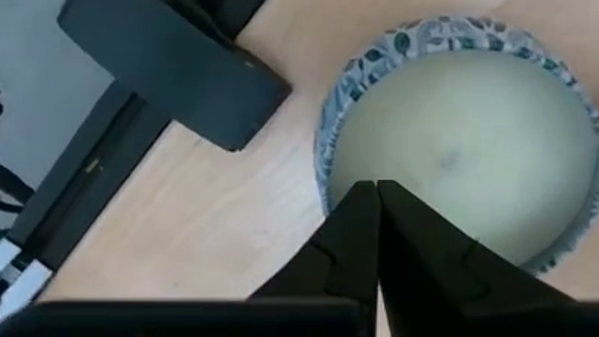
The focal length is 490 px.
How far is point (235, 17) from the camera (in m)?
0.13
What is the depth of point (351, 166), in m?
0.10
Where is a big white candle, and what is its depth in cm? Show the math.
Location: (469, 127)
Edges: (355, 105), (591, 185)
Size in the image = sqrt((591 - 355)^2 + (185 - 105)^2) = 249 px
Real size ≈ 5.1 cm
Distance = focal length * real size / size in the image = 490 * 5.1 / 249 = 10.0 cm
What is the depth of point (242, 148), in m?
0.14
